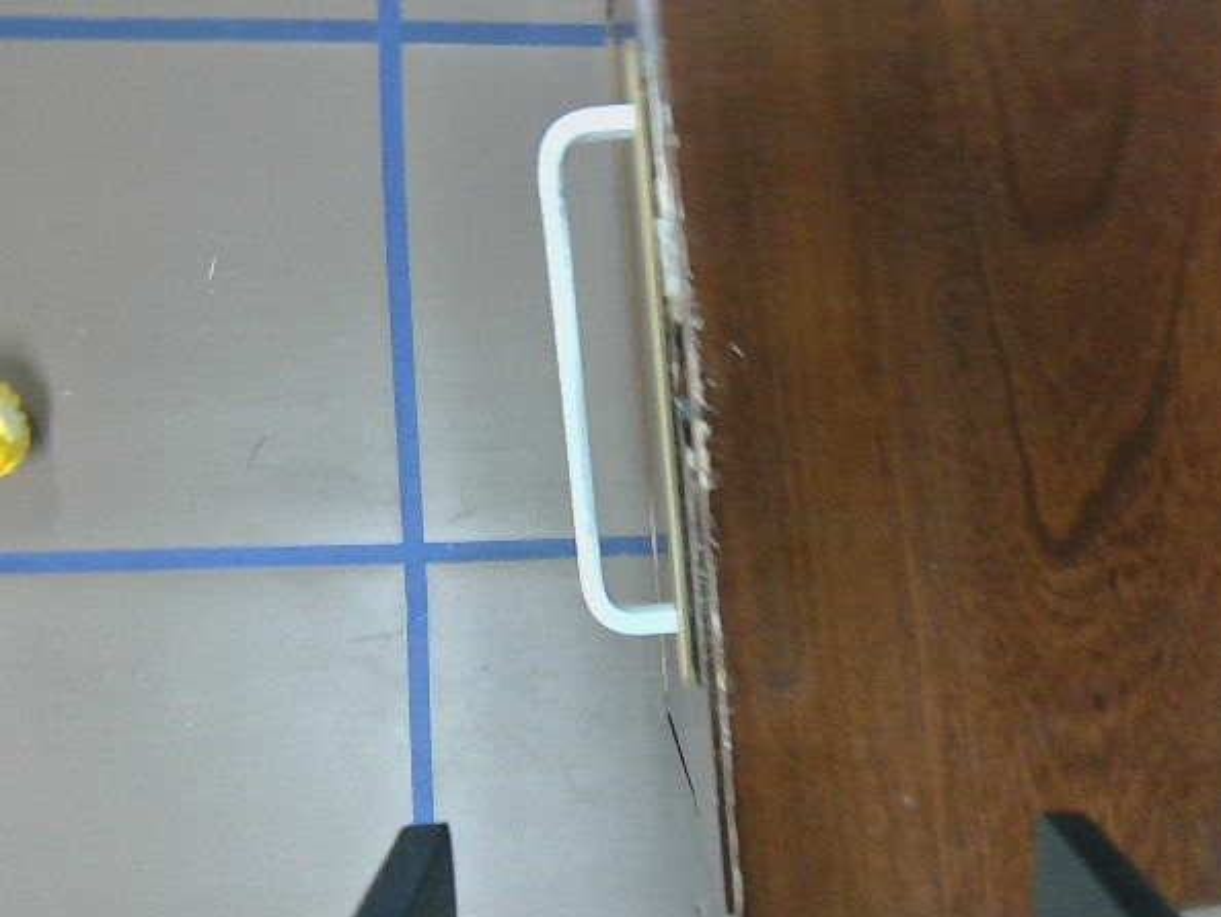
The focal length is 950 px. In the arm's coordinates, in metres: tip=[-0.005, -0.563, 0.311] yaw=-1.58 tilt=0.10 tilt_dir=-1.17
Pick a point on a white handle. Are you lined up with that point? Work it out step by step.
White handle: pixel (590, 124)
Spot straight below the gripper: (659, 635)
Error right in the image ≈ -0.019 m
Error up in the image ≈ 0.163 m
Image right, in the arm's axes = (cos(yaw), sin(yaw)) = (cos(-1.58), sin(-1.58)) = (-0.009, -1.000)
Image up, in the arm's axes = (-sin(yaw), cos(yaw)) = (1.000, -0.009)
Move = error right × image right + error up × image up = -0.019 × (-0.009, -1.000) + 0.163 × (1.000, -0.009) = (0.163, 0.018) m
New position = tip + move = (-0.005, -0.563) + (0.163, 0.018) = (0.158, -0.545) m
Distance to move = √(0.163² + 0.018²) = 0.164 m
Lined up (within 0.02 m)? 0.164 ≥ 0.02, so no
